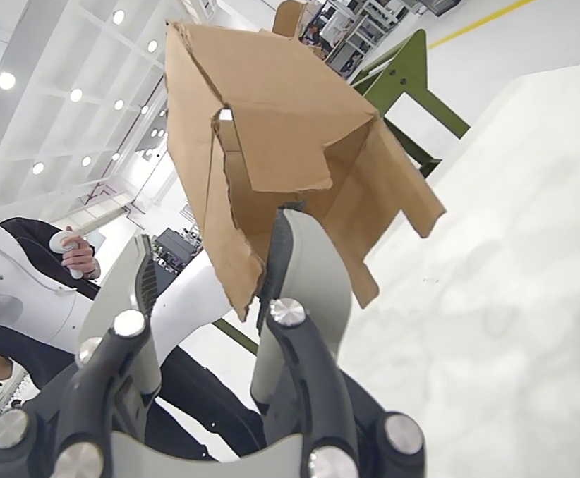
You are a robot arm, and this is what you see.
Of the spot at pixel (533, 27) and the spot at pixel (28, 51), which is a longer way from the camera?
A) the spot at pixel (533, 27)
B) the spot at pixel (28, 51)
B) the spot at pixel (28, 51)
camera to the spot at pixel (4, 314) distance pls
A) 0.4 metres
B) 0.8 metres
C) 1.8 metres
A) 0.4 metres
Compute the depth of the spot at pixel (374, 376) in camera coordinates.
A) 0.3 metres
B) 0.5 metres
B) 0.5 metres
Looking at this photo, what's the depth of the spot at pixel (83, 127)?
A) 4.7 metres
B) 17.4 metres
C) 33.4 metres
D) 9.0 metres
A) 4.7 metres
